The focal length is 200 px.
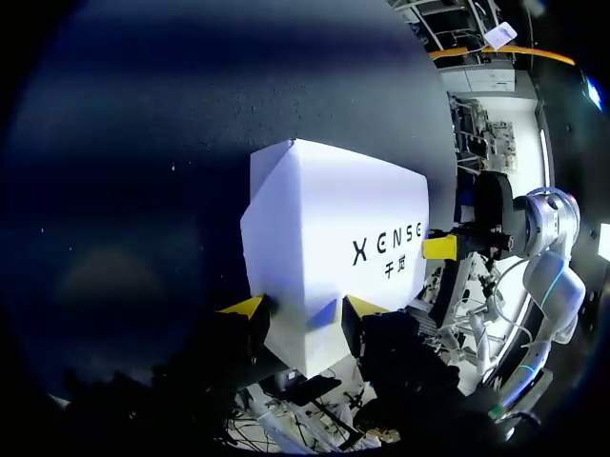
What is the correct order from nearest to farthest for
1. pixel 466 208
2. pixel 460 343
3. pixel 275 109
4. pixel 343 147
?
pixel 275 109 < pixel 343 147 < pixel 460 343 < pixel 466 208

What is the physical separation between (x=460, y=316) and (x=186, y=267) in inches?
87.07

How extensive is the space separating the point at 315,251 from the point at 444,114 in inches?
25.13

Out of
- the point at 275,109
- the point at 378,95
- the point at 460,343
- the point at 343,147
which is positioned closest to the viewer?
the point at 275,109

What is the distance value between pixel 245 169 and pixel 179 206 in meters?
0.04

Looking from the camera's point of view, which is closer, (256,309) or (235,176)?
(256,309)

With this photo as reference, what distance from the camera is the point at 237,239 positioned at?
11.9 centimetres

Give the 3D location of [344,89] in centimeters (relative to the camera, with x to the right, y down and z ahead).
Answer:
(3.7, -13.0, 16.1)

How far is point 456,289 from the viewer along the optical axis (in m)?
1.10

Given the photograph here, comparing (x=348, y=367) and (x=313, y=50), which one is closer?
(x=313, y=50)

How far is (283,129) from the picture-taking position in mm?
129

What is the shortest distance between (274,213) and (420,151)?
310 mm

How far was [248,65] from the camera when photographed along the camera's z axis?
10.2 centimetres

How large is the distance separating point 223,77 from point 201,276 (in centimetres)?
12.5

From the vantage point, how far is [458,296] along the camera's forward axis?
135.5cm

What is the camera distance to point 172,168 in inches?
3.50

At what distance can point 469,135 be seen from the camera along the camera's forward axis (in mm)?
996

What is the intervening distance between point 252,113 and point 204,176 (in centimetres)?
5.1

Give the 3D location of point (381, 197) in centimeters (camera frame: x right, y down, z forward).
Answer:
(5.2, -1.8, 13.3)

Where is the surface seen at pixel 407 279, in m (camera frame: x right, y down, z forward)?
(0.099, 0.055, 0.176)

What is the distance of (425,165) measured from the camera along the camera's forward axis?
0.31 metres

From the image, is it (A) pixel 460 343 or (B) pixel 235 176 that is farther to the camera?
(A) pixel 460 343

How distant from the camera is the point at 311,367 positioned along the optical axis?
9.7 centimetres
